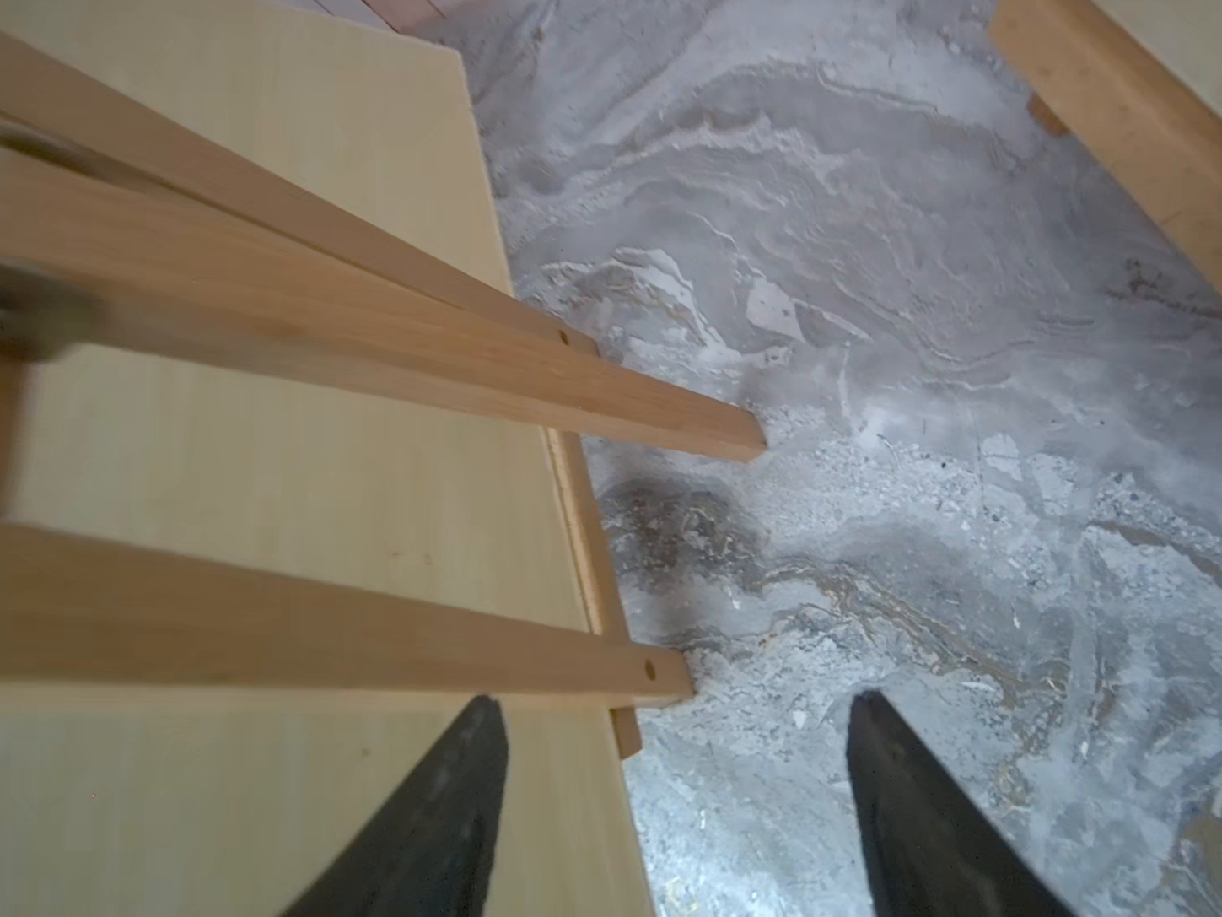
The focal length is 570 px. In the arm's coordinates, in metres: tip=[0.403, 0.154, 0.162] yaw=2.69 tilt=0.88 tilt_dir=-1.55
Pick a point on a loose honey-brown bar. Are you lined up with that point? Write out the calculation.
Loose honey-brown bar: at (1218, 256)
Spot straight below the gripper: (867, 650)
Offset right in the image ≈ 0.111 m
Offset up in the image ≈ 0.101 m
Image right, in the arm's axes = (cos(yaw), sin(yaw)) = (cos(2.69), sin(2.69)) = (-0.900, 0.436)
Image up, in the arm's axes = (-sin(yaw), cos(yaw)) = (-0.436, -0.900)
Move = offset right × image right + offset up × image up = 0.111 × (-0.900, 0.436) + 0.101 × (-0.436, -0.900) = (-0.144, -0.043) m
Goal = tip + move = (0.403, 0.154) + (-0.144, -0.043) = (0.259, 0.111) m
Length of the move = √((-0.144)² + (-0.043)²) = 0.150 m
Lined up (within 0.02 m)? 0.150 ≥ 0.02, so no
